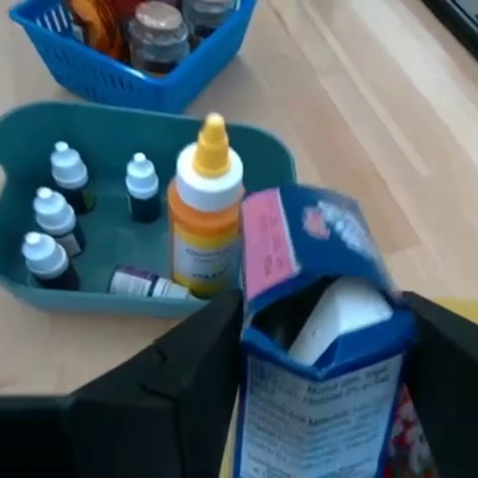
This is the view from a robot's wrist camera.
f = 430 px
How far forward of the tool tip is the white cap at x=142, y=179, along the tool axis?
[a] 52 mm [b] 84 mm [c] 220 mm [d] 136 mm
d
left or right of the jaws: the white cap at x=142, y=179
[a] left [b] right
a
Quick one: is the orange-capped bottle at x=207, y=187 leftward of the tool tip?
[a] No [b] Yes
b
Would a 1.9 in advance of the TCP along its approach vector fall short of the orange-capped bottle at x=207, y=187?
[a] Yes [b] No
a
